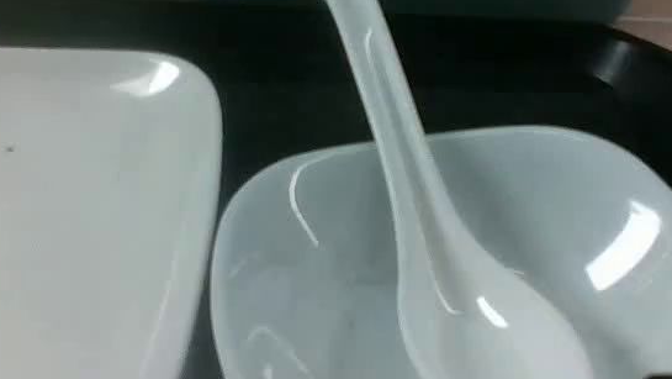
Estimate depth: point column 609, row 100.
394 millimetres
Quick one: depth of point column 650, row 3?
458 millimetres
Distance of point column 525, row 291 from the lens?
291 millimetres
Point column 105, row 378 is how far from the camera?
281 millimetres
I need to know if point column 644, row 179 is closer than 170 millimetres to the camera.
Nope
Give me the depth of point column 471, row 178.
315 millimetres
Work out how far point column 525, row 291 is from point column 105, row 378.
109 millimetres
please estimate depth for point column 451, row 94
398 millimetres
